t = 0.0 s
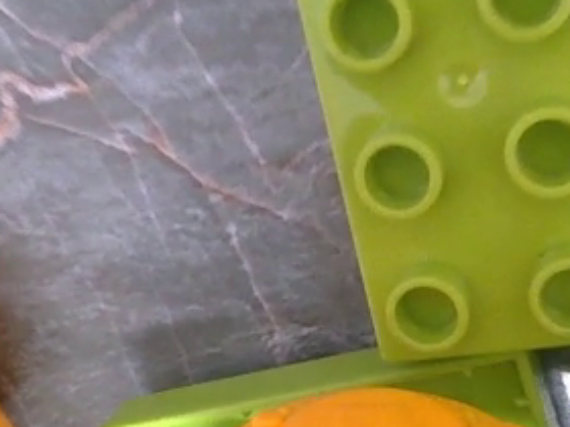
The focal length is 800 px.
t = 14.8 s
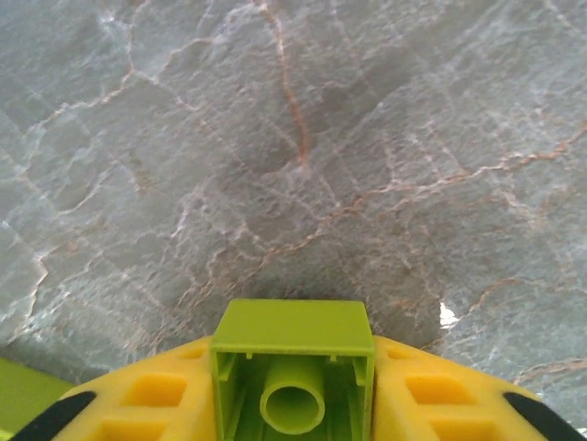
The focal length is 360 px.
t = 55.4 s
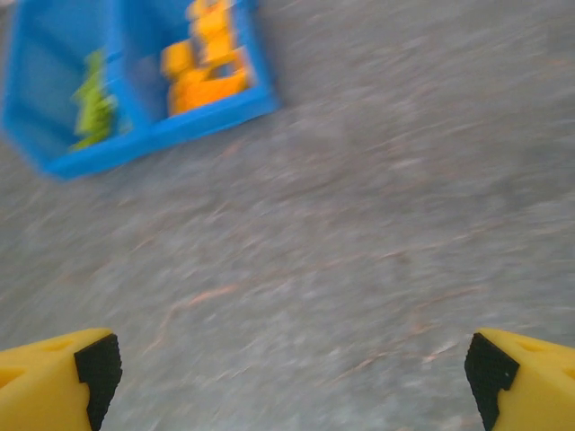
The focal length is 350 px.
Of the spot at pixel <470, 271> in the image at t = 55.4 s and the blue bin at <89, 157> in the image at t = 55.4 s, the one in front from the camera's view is the spot at pixel <470, 271> in the image at t = 55.4 s.
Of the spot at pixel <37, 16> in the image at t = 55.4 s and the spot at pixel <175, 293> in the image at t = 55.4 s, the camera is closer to the spot at pixel <175, 293> in the image at t = 55.4 s.
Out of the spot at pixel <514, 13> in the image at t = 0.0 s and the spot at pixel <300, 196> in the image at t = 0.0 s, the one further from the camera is the spot at pixel <300, 196> in the image at t = 0.0 s.
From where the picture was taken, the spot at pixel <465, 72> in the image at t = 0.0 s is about eight centimetres away.
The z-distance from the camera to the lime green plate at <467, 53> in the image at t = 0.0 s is eight centimetres.
